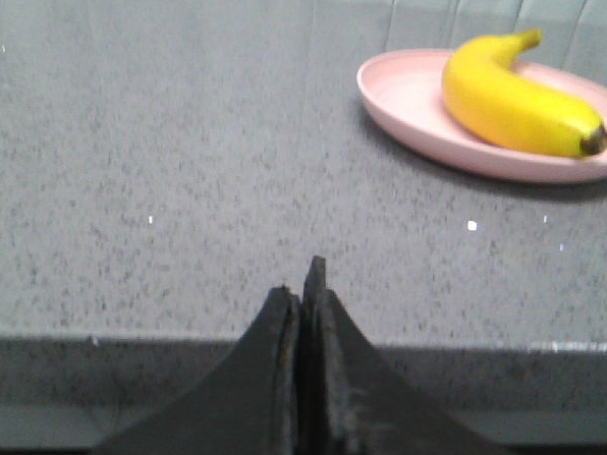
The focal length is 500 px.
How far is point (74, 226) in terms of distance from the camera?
0.741 ft

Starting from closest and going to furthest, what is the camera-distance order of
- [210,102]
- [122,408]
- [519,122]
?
[122,408] < [519,122] < [210,102]

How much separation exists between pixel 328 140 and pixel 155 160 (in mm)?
110

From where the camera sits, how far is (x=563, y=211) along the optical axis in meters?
0.278

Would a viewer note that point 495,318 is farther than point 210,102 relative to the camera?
No

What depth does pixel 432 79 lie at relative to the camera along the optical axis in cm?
41.9

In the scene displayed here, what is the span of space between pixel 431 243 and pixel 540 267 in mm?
50

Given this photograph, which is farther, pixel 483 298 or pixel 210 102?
pixel 210 102

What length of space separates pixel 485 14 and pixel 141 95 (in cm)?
58.9

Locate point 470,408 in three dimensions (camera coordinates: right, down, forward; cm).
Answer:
(6.5, 7.1, 19.9)

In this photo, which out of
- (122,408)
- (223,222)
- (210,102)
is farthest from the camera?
(210,102)

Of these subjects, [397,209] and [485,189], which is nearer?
[397,209]

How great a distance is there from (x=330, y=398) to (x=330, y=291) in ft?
0.132

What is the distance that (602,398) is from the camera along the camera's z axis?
0.662ft

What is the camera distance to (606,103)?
14.58 inches

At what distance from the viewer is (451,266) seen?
227 mm

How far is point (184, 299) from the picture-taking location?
194mm

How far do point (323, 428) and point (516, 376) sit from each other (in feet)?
0.465

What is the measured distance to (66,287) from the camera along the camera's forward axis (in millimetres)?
194

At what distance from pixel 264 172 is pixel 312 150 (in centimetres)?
4.4

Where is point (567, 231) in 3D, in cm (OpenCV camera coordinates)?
(13.7, 0.2, 26.1)

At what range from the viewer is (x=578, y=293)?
0.723ft

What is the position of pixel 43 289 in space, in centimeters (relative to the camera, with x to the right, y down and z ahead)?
(-9.8, 2.3, 19.2)
